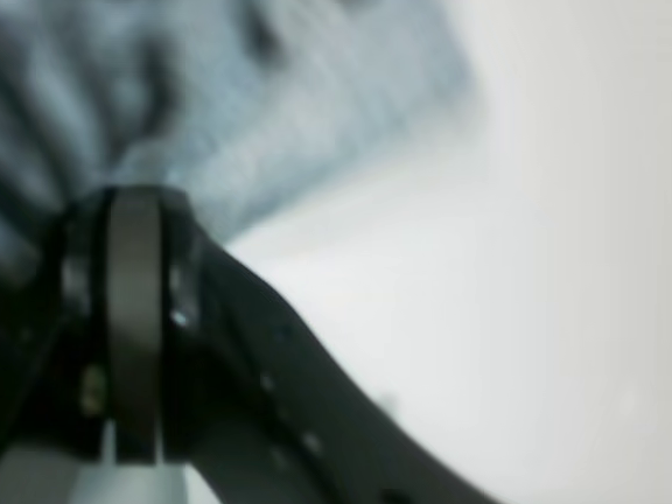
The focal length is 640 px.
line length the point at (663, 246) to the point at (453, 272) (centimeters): 4.5
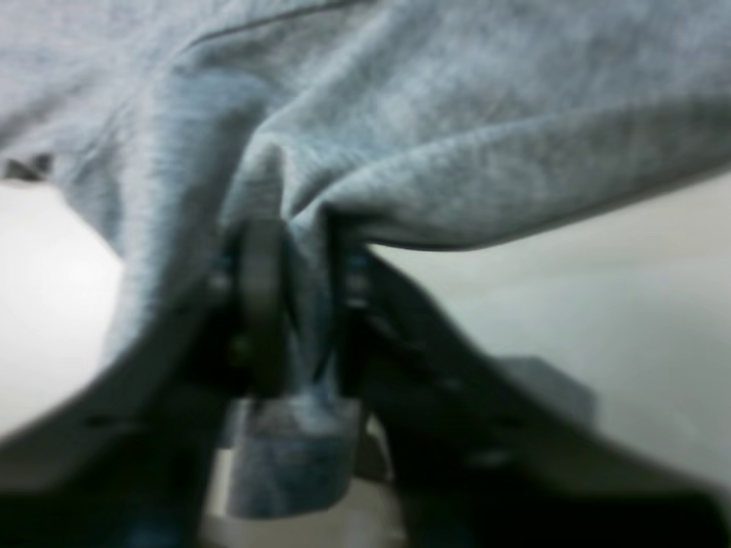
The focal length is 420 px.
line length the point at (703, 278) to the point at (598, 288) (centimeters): 2.1
